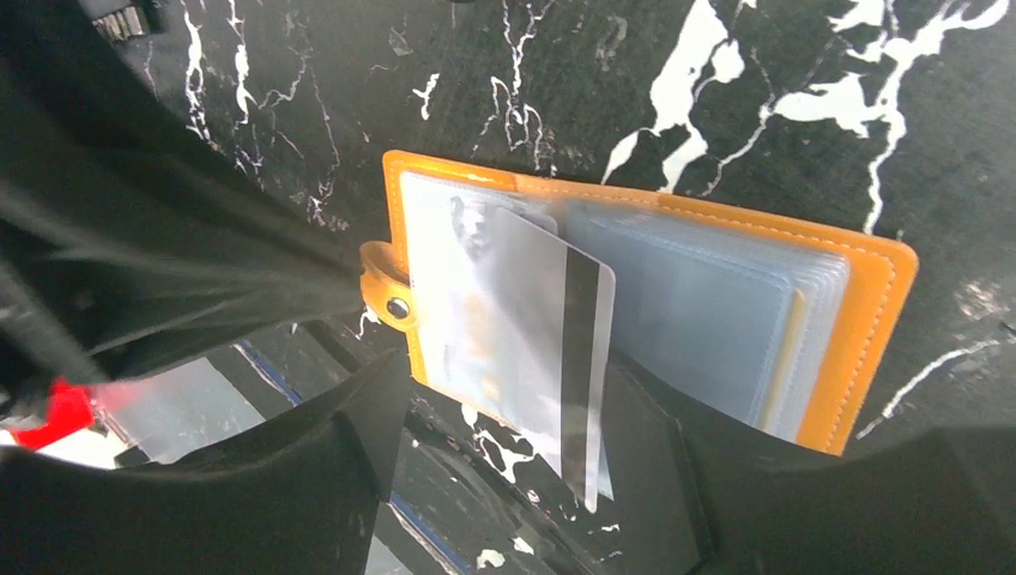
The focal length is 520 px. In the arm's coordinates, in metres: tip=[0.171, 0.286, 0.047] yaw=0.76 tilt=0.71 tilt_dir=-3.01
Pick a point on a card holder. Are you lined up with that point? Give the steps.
Card holder: pixel (805, 410)
Where the gripper would land if lowered vertically: (533, 333)
Offset right in the picture ≈ 0.076 m
Offset up in the picture ≈ -0.006 m
Picture right, in the arm's axes = (cos(yaw), sin(yaw)) = (cos(0.76), sin(0.76)) = (0.725, 0.689)
Picture up, in the arm's axes = (-sin(yaw), cos(yaw)) = (-0.689, 0.725)
Move = offset right × picture right + offset up × picture up = 0.076 × (0.725, 0.689) + (-0.006) × (-0.689, 0.725) = (0.059, 0.048) m
Goal = tip + move = (0.171, 0.286) + (0.059, 0.048) = (0.230, 0.334) m
Length of the move = √(0.059² + 0.048²) = 0.076 m
Lined up (within 0.02 m)? 0.076 ≥ 0.02, so no
